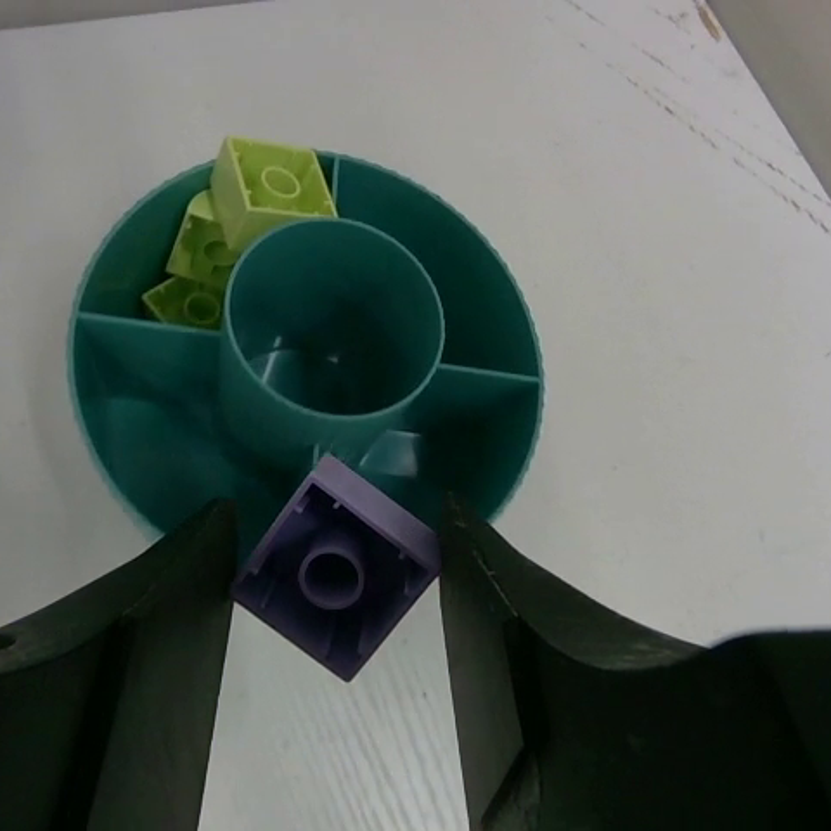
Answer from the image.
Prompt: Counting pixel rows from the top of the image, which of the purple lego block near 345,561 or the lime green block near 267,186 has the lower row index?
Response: the lime green block

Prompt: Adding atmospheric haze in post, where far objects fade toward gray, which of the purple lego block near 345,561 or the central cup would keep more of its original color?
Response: the purple lego block

